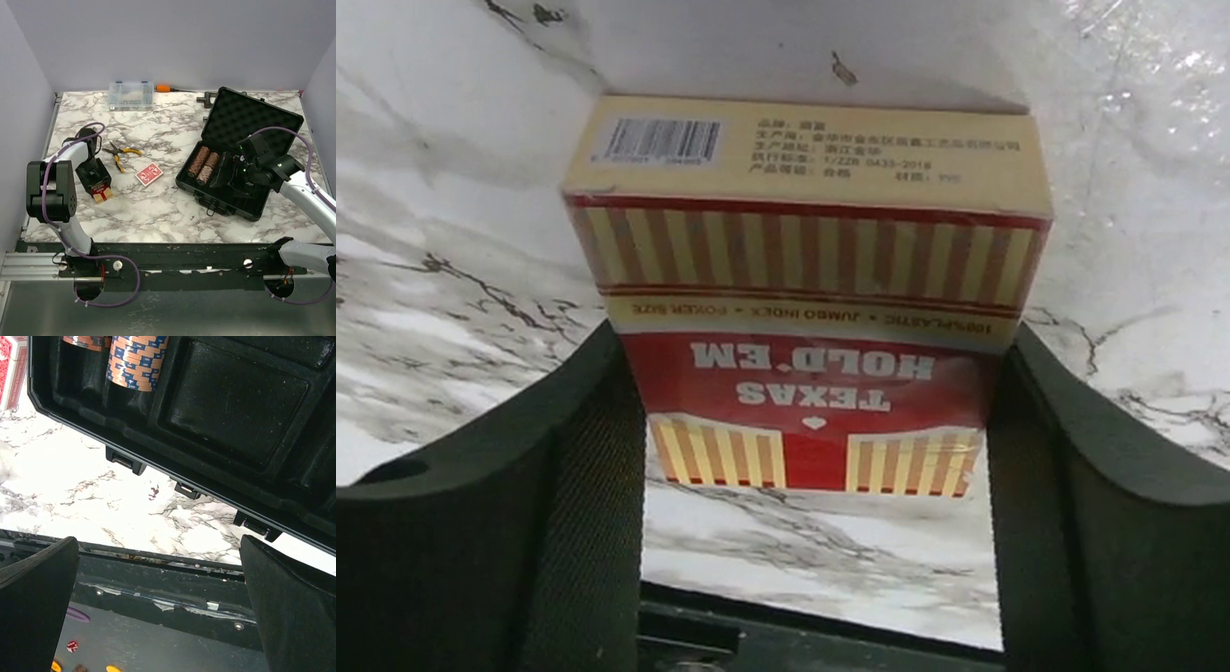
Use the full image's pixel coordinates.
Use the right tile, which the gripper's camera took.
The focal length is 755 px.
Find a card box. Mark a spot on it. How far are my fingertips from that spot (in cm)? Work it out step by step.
Where the fingertips would meet: at (828, 323), depth ~ 14.9 cm
Card box: at (809, 278), depth ~ 10.5 cm
Ahead = object depth - fingertip depth = 10.5 - 14.9 = -4.4 cm
Right of the fingertips ~ -0.1 cm
Down from the fingertips ~ -1.2 cm
Total distance = sqrt(ahead**2 + right**2 + down**2) = sqrt((-4.4)**2 + (-0.1)**2 + (-1.2)**2) = 4.6 cm
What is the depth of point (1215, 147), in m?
0.116
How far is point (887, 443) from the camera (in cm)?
14.2
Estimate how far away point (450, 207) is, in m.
0.130
